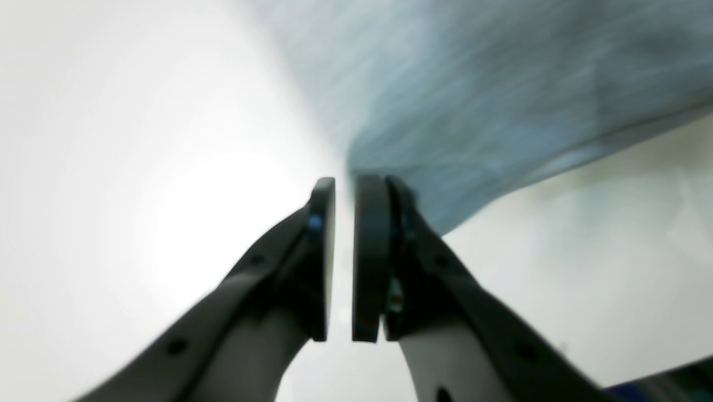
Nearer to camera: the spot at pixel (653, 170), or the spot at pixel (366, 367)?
The spot at pixel (653, 170).
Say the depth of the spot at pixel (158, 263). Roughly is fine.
7 inches.
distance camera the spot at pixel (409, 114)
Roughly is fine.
5 inches.
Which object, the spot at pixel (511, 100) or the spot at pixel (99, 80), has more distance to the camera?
The spot at pixel (99, 80).
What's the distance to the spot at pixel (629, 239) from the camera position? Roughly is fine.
6 inches.
